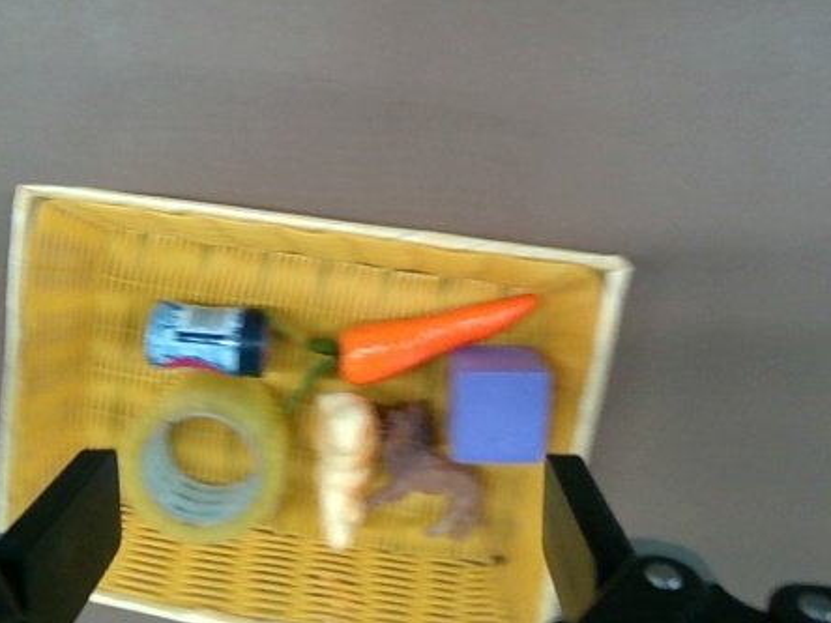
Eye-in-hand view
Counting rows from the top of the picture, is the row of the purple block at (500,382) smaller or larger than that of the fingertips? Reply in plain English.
The row number is smaller for the purple block at (500,382).
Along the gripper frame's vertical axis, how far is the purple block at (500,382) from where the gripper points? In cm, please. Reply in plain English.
The gripper should go 8.8cm down.
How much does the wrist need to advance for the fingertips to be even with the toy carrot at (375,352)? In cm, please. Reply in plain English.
About 32.2cm along the axis.
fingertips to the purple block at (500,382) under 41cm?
Yes
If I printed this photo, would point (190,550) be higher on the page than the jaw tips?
No.
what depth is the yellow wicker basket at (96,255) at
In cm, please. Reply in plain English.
Around 52.1cm.
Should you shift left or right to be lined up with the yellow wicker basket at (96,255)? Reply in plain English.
It's left for the yellow wicker basket at (96,255).
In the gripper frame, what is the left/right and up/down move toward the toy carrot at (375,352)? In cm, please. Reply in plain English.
Move the gripper 0.6cm right and 7.7cm down.
